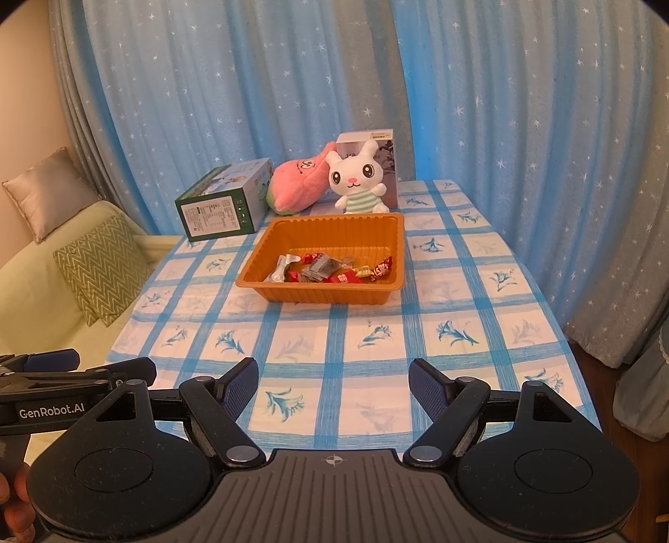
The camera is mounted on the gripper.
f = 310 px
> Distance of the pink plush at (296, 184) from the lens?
About 752 millimeters
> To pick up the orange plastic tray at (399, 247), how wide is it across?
About 281 millimeters
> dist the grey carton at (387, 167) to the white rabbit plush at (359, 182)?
About 101 millimeters
